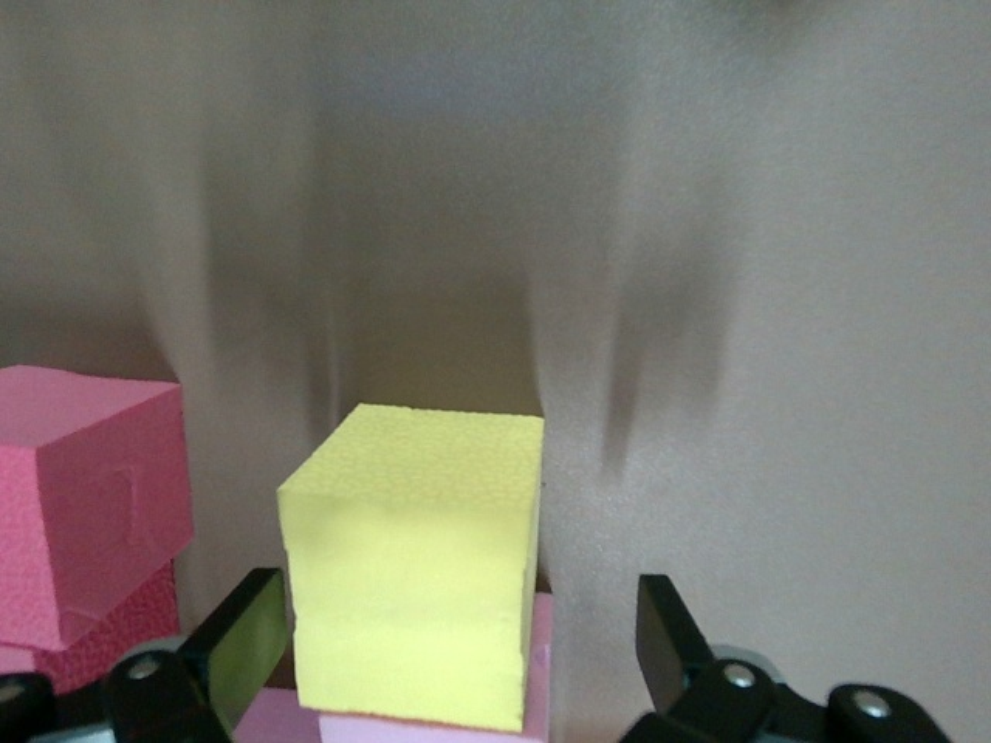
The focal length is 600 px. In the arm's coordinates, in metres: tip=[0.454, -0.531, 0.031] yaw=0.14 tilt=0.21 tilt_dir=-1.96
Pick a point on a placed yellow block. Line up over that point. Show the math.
Placed yellow block: at (418, 565)
Spot straight below the gripper: (462, 604)
Error right in the picture ≈ -0.007 m
Error up in the picture ≈ 0.025 m
Picture right, in the arm's axes = (cos(yaw), sin(yaw)) = (cos(0.14), sin(0.14)) = (0.990, 0.140)
Picture up, in the arm's axes = (-sin(yaw), cos(yaw)) = (-0.140, 0.990)
Move = error right · picture right + error up · picture up = -0.007 · (0.990, 0.140) + 0.025 · (-0.140, 0.990) = (-0.010, 0.024) m
Goal = tip + move = (0.454, -0.531) + (-0.010, 0.024) = (0.444, -0.507) m
Length of the move = √((-0.010)² + 0.024²) = 0.026 m
Lined up to begin with (within 0.02 m)? 0.026 ≥ 0.02, so no
